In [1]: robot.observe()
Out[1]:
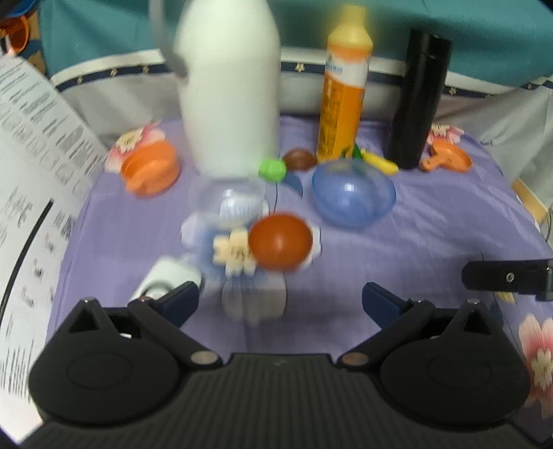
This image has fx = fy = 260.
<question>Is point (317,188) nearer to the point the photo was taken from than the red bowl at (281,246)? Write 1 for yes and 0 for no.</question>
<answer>0</answer>
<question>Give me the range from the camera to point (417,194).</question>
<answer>I'd say 34.8 centimetres.</answer>
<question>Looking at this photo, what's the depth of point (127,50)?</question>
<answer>33.8 centimetres from the camera.</answer>
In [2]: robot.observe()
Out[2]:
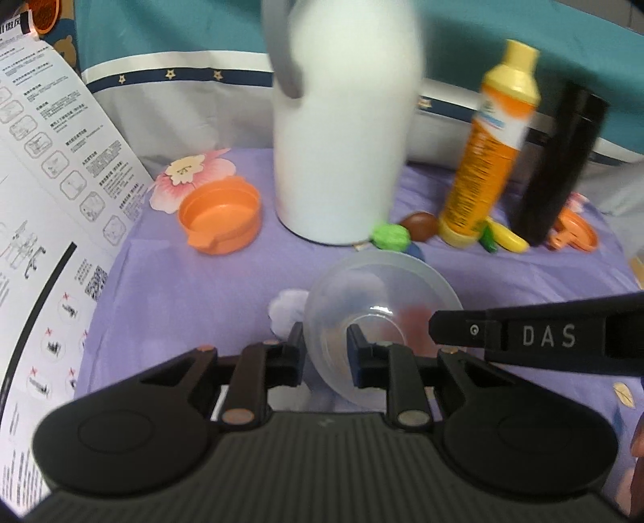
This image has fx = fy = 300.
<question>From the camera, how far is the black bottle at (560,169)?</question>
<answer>Maybe 26.8 centimetres.</answer>
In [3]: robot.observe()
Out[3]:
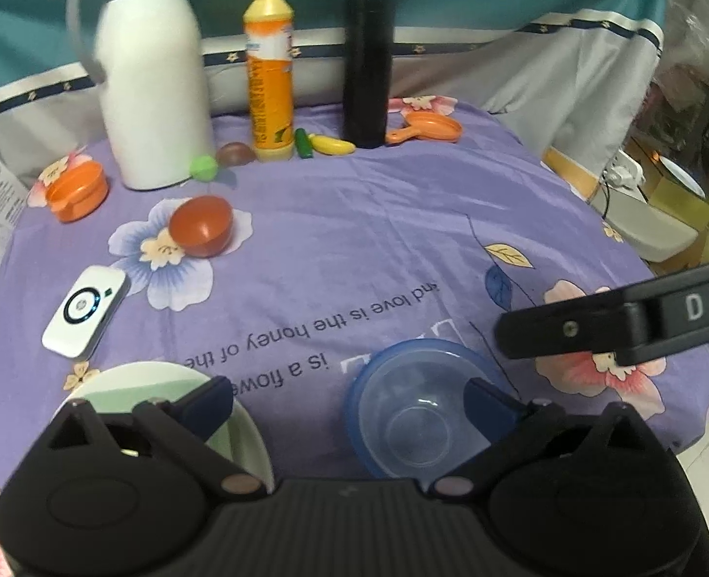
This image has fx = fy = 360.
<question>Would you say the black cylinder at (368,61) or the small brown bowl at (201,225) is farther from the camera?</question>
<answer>The black cylinder lies farther out.</answer>
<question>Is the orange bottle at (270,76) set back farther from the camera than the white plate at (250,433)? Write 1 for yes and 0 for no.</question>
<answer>1</answer>
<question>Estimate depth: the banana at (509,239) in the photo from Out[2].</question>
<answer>Close to 33.3 centimetres.</answer>
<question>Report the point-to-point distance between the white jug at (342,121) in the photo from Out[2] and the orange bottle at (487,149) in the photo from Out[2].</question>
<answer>Just about 14.3 centimetres.</answer>
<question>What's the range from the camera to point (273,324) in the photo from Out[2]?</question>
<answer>Roughly 25.9 centimetres.</answer>
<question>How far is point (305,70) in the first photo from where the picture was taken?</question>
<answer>Approximately 38.2 centimetres.</answer>
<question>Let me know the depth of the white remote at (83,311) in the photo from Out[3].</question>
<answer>Estimated at 25.8 centimetres.</answer>
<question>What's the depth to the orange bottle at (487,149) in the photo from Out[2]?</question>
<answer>Roughly 24.2 centimetres from the viewpoint.</answer>
